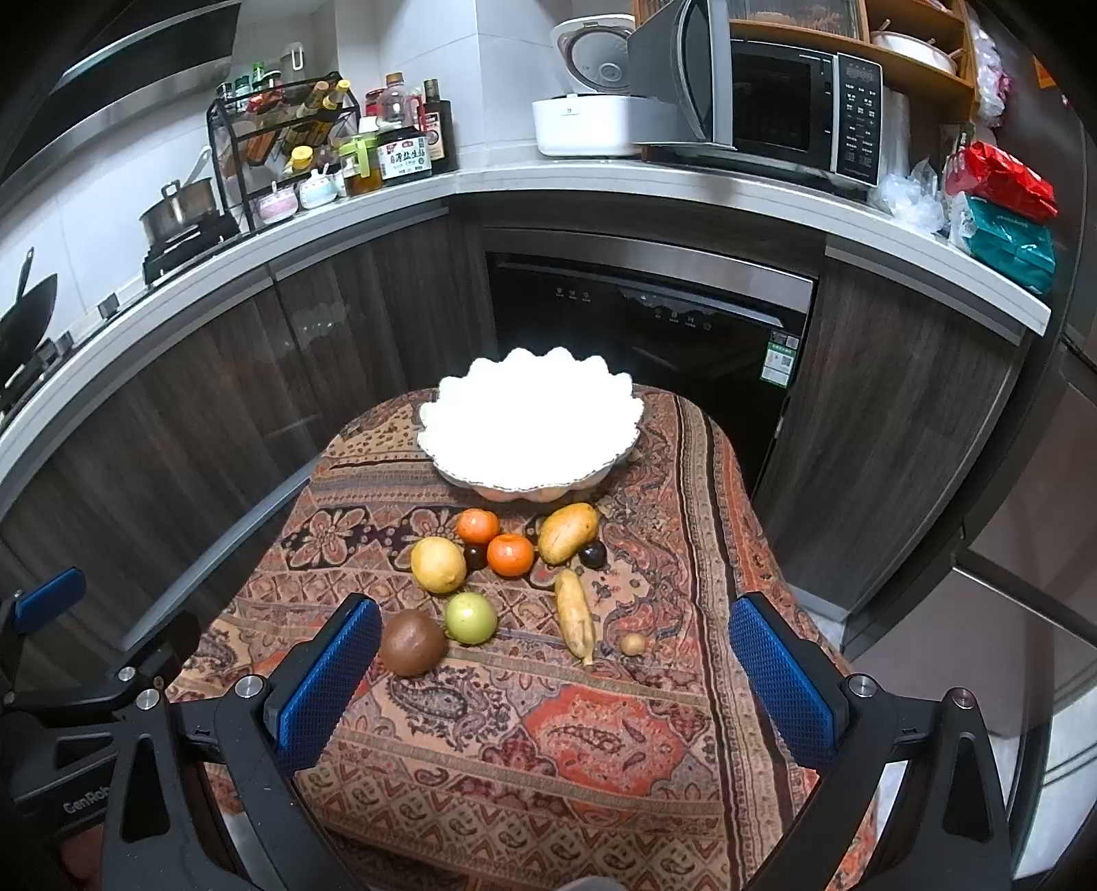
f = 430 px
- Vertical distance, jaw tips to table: 25.2 centimetres.
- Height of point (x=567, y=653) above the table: 0.0 centimetres.
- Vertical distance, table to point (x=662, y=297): 13.7 centimetres.
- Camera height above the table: 36.7 centimetres.
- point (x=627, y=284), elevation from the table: 14.7 centimetres.
